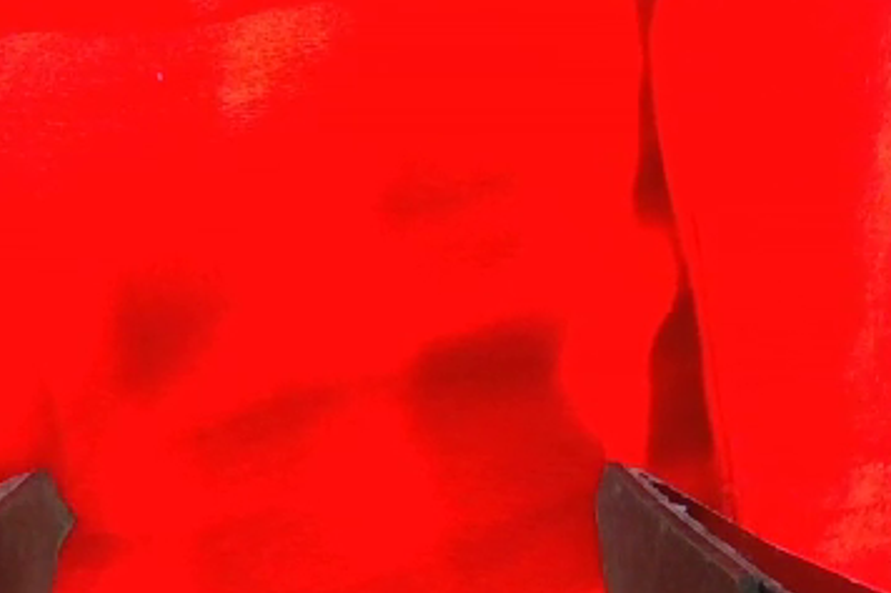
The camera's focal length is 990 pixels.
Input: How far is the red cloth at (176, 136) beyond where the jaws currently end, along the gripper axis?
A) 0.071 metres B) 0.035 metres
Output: B
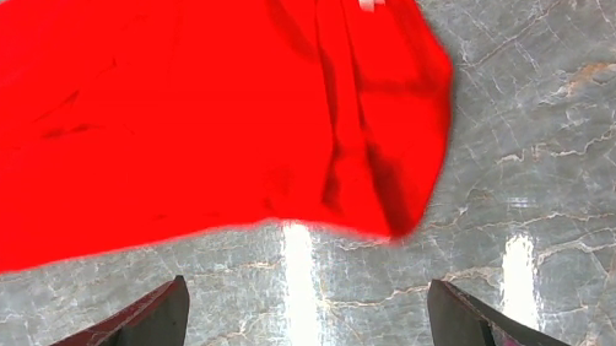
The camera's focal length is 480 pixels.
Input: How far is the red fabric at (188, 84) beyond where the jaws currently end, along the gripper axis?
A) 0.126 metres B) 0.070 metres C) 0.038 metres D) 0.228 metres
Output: D
